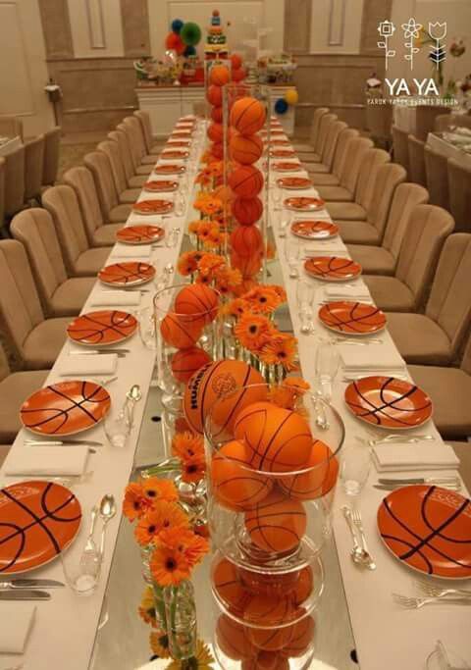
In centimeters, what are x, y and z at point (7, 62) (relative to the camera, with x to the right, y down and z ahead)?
(-323, -386, 845)

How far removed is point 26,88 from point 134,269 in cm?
745

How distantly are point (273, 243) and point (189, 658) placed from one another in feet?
7.06

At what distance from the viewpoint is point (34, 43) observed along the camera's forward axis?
335 inches

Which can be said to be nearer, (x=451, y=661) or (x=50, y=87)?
(x=451, y=661)

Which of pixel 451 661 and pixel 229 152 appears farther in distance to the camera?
pixel 229 152

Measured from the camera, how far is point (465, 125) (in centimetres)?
606

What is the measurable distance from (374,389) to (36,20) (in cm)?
870

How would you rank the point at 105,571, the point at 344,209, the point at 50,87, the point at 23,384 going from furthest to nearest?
1. the point at 50,87
2. the point at 344,209
3. the point at 23,384
4. the point at 105,571

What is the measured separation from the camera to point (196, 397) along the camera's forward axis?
119 centimetres

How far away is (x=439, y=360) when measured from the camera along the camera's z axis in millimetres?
2430

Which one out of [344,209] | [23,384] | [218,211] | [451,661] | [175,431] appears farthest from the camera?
[344,209]

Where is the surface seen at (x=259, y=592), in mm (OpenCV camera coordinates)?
(41, 440, 1017)

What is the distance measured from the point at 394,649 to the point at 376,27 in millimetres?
9231

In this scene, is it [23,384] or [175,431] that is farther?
[23,384]

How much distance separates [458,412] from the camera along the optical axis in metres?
2.06

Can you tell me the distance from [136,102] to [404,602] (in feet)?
30.5

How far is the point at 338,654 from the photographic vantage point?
1.00 meters

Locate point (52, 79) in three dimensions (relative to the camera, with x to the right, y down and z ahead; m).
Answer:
(-2.69, -3.75, 8.77)

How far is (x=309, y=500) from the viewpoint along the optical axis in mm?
933

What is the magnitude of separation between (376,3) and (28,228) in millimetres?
7678

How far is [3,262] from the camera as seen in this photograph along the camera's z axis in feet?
7.87

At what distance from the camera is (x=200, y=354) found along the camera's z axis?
4.94 ft
